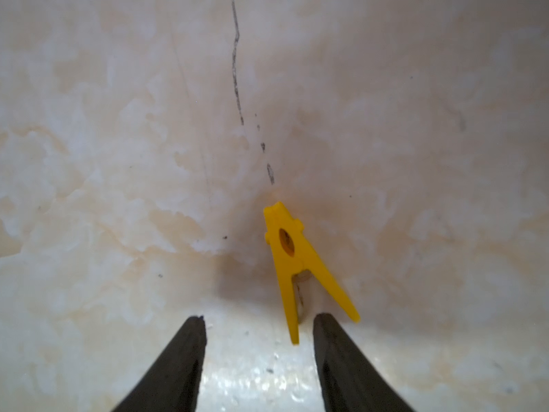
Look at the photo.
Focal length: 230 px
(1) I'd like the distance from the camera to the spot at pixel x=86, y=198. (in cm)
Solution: The camera is 11.1 centimetres from the spot at pixel x=86, y=198.
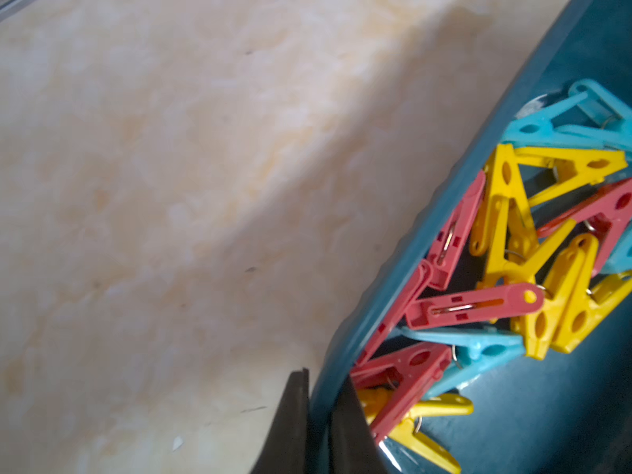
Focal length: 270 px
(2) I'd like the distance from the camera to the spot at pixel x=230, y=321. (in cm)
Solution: The camera is 15.2 centimetres from the spot at pixel x=230, y=321.
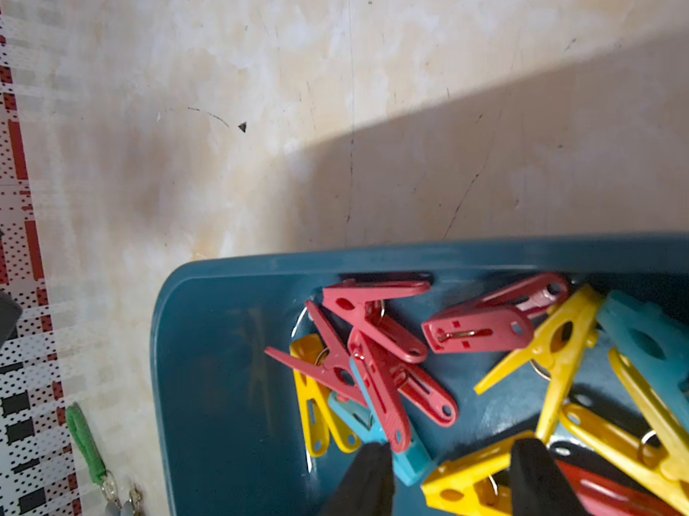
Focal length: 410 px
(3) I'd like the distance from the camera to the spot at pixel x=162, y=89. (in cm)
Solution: The camera is 31.6 centimetres from the spot at pixel x=162, y=89.
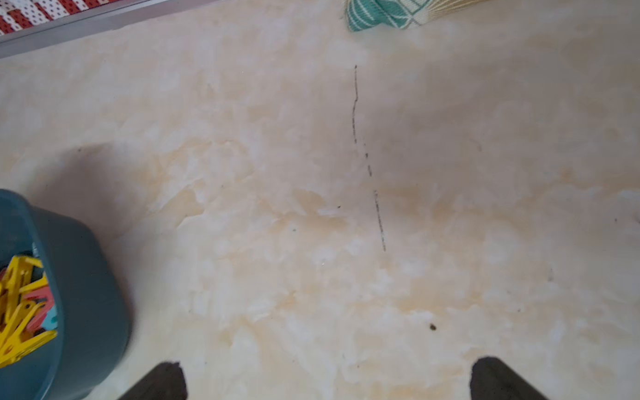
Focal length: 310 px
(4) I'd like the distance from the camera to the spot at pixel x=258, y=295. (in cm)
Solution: The camera is 23.4 centimetres from the spot at pixel x=258, y=295.
